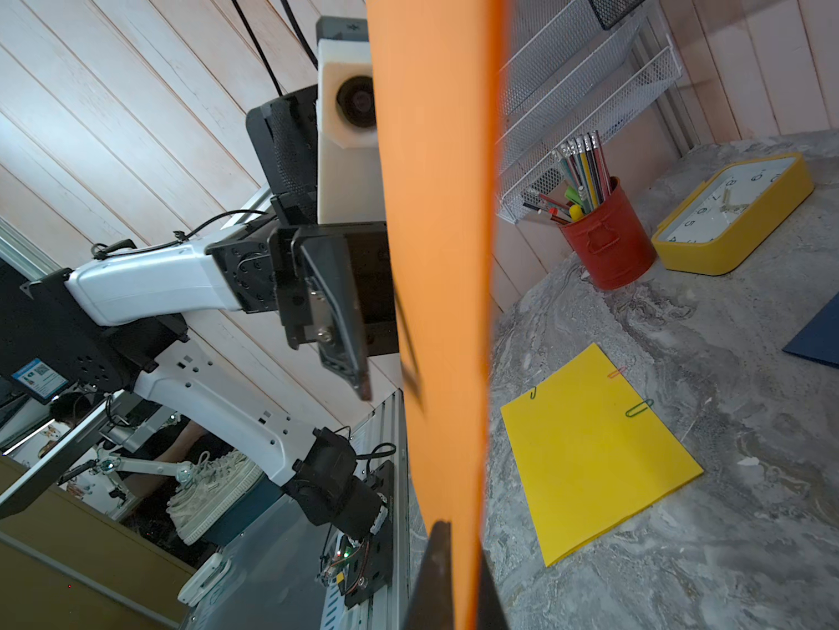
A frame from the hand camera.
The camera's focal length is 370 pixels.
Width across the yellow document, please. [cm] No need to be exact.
15 cm

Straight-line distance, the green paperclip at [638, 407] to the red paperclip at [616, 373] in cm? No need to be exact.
6 cm

